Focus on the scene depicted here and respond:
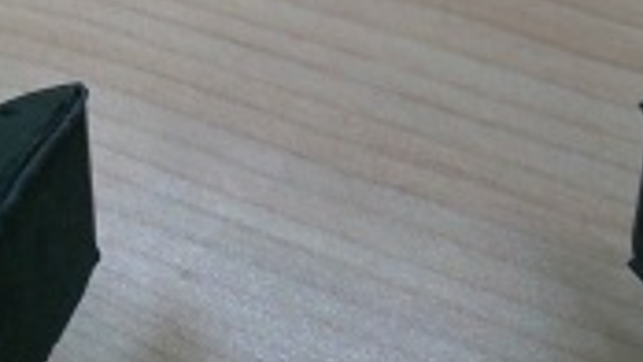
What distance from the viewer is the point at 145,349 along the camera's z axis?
0.393 feet

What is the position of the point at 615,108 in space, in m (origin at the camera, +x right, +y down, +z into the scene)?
(0.048, -0.012, 0.133)

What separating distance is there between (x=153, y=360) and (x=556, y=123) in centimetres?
7.3

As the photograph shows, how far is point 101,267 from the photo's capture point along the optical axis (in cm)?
12.5

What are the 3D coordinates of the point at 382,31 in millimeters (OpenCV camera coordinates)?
(11, -27, 142)

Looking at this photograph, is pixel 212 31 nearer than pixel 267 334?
No

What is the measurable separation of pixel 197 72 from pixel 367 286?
1.90 inches

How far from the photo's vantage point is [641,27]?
0.139 metres

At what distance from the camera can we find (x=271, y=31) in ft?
0.469

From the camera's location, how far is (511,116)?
0.133 m

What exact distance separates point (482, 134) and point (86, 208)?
67 millimetres

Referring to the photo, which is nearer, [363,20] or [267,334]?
[267,334]

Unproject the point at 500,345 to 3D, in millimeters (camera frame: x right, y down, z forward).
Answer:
(25, 23, 118)

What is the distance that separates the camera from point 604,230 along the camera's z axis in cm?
12.4

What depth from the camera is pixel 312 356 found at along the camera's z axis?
0.387 ft

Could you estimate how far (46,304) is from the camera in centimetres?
8.3

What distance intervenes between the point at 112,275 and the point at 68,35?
0.048m

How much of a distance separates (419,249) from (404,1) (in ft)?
0.155

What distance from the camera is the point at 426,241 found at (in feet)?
0.409

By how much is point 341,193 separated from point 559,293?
0.035 metres
